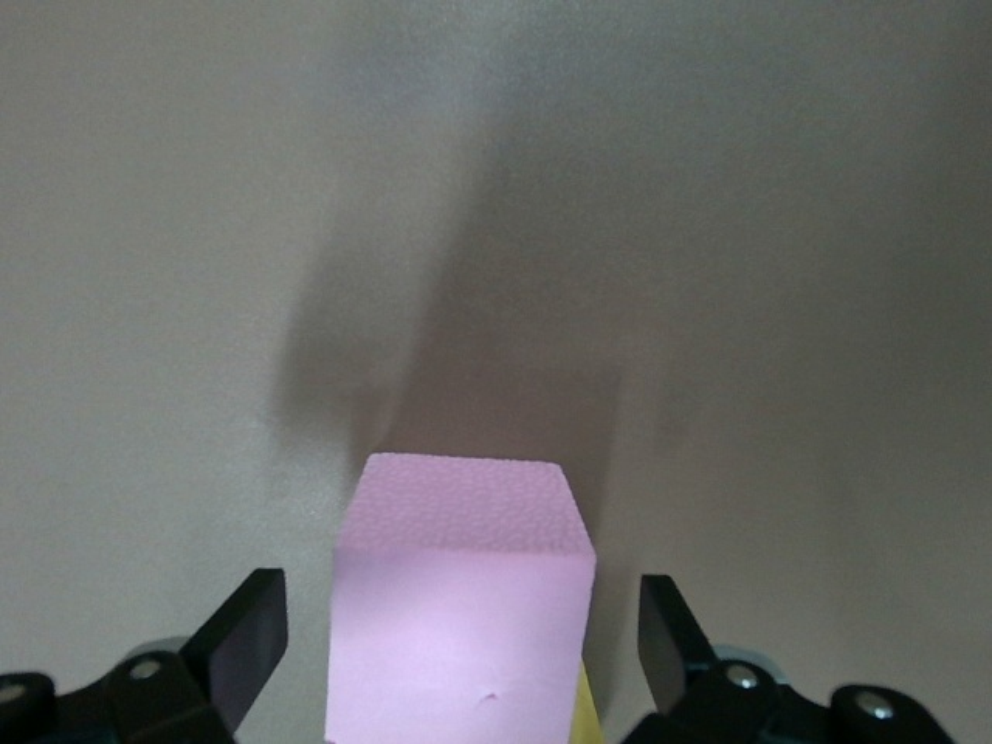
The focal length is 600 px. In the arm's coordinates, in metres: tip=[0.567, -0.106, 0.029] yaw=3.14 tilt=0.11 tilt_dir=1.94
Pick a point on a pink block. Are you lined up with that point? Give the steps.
Pink block: at (464, 589)
Where the gripper would land: (463, 605)
Error right in the picture ≈ 0.001 m
Error up in the picture ≈ 0.019 m
Picture right, in the arm's axes = (cos(yaw), sin(yaw)) = (cos(3.14), sin(3.14)) = (-1.000, 0.002)
Picture up, in the arm's axes = (-sin(yaw), cos(yaw)) = (-0.002, -1.000)
Move = error right * picture right + error up * picture up = 0.001 * (-1.000, 0.002) + 0.019 * (-0.002, -1.000) = (-0.001, -0.019) m
New position = tip + move = (0.567, -0.106) + (-0.001, -0.019) = (0.566, -0.125) m
Length of the move = sqrt((-0.001)^2 + (-0.019)^2) = 0.019 m
Lined up (within 0.02 m)? 0.019 < 0.02, so yes
